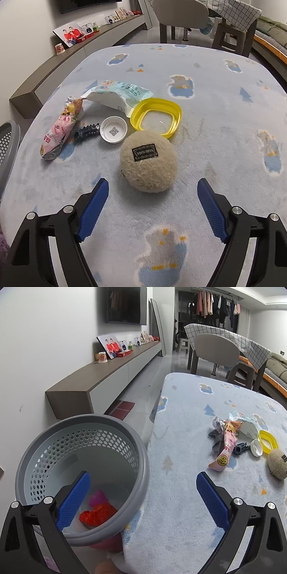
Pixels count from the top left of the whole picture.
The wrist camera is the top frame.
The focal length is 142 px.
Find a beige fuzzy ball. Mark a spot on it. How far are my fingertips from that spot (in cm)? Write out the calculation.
Where the fingertips would meet: pixel (153, 186), depth: about 12.9 cm
Beige fuzzy ball: pixel (148, 161), depth: about 13.9 cm
Forward = object depth - fingertip depth = 13.9 - 12.9 = 1.0 cm
Right of the fingertips: about -0.5 cm
Down from the fingertips: about -2.2 cm
Total distance = sqrt(forward^2 + right^2 + down^2) = sqrt(1.0^2 + (-0.5)^2 + (-2.2)^2) = 2.5 cm
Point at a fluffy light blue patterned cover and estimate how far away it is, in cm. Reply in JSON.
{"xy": [221, 128], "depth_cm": 20.9}
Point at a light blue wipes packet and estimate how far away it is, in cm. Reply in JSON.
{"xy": [120, 93], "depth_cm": 20.6}
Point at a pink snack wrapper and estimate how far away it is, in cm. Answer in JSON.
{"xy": [60, 133], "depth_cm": 18.8}
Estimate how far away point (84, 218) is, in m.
0.068
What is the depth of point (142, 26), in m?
2.047
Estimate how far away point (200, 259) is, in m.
0.117
